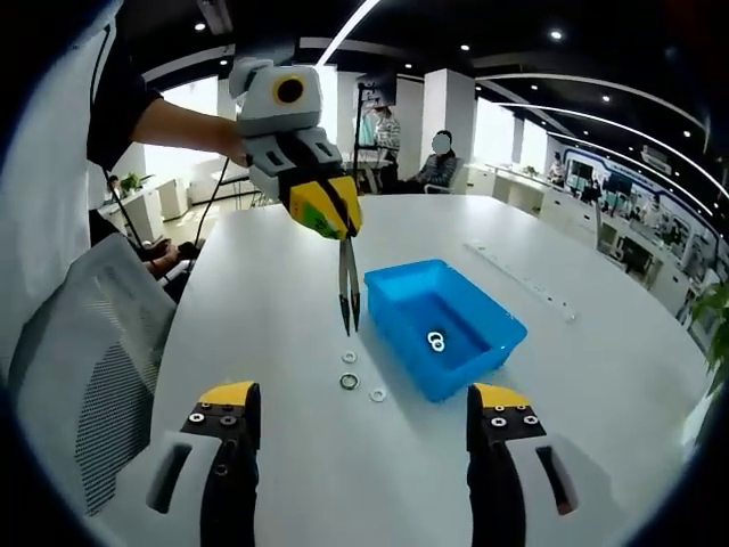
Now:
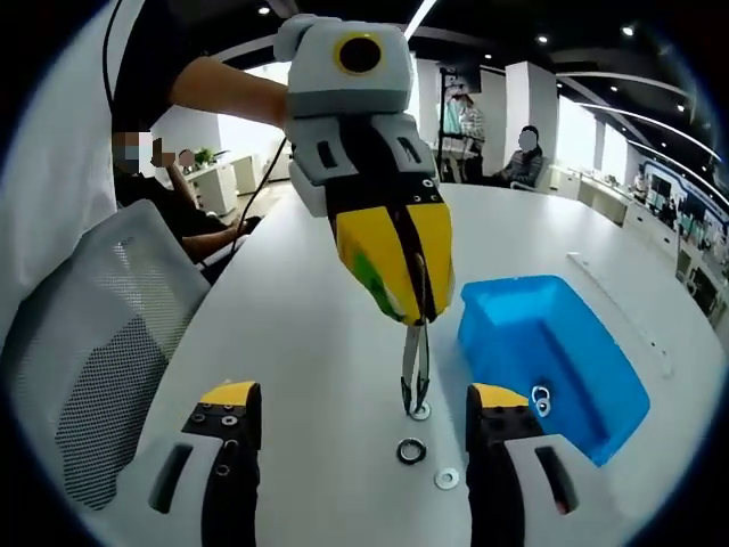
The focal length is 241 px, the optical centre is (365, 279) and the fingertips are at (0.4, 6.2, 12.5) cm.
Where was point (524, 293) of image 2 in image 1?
[414, 274]
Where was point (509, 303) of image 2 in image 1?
[403, 283]
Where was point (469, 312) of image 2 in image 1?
[372, 292]
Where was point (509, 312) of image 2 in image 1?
[404, 289]
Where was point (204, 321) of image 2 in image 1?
[178, 332]
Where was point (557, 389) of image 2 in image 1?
[450, 334]
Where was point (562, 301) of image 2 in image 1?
[447, 278]
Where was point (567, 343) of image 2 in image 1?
[457, 306]
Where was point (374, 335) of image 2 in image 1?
[305, 325]
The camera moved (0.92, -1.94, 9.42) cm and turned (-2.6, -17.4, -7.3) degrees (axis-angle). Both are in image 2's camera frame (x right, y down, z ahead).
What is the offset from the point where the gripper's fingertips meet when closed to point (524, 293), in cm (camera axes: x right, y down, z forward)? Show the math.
In image 1: (414, 274)
Lens distortion: too large to triangulate
Depth by eye ≈ 18.7 cm
Right of the camera ≈ 14.6 cm
Down from the camera ≈ 1.3 cm
Offset = (right, down, depth) - fingertips = (14.6, 1.3, 18.7) - (0.4, 6.2, 12.5) = (14.2, -4.9, 6.2) cm
Would closing now pinch that exact spot? no
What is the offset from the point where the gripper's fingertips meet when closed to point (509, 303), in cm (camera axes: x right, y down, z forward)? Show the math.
In image 1: (403, 283)
Lens distortion: too large to triangulate
Depth by eye ≈ 18.9 cm
Right of the camera ≈ 13.0 cm
Down from the camera ≈ 2.2 cm
Offset = (right, down, depth) - fingertips = (13.0, 2.2, 18.9) - (0.4, 6.2, 12.5) = (12.6, -4.0, 6.4) cm
Would closing now pinch that exact spot? no
